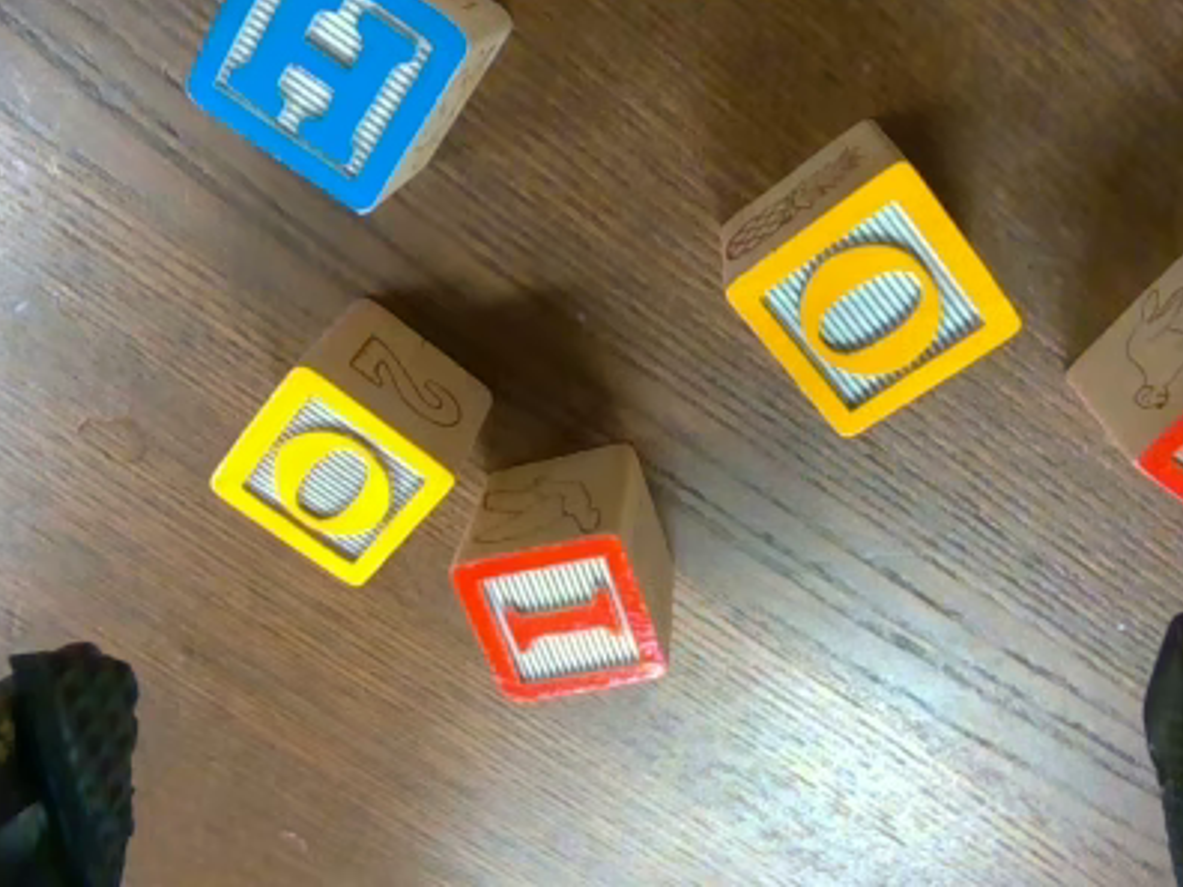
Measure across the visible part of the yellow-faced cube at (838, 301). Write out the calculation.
Real size ≈ 3.0 cm
Opposite edges: (771, 352), (948, 219)
Size in the image = √((948 - 771)² + (352 - 219)²) = 221 px
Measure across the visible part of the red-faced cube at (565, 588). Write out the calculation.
Real size ≈ 4.1 cm
Opposite edges: (538, 463), (588, 690)
Size in the image = √((588 - 538)² + (690 - 463)²) = 232 px
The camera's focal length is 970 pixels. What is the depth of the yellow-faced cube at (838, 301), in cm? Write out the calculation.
Distance from the camera = focal length × real size / size in the image = 970 × 3.0 / 221 = 13.2 cm
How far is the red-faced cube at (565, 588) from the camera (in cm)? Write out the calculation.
Distance from the camera = focal length × real size / size in the image = 970 × 4.1 / 232 = 17.1 cm
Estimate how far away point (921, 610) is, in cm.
18.9
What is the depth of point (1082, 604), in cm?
18.4
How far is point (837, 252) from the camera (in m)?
0.13
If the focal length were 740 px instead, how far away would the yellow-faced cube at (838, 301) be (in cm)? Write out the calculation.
Distance from the camera = focal length × real size / size in the image = 740 × 3.0 / 221 = 10.0 cm
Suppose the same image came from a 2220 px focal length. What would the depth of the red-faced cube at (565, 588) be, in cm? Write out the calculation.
Distance from the camera = focal length × real size / size in the image = 2220 × 4.1 / 232 = 39.2 cm
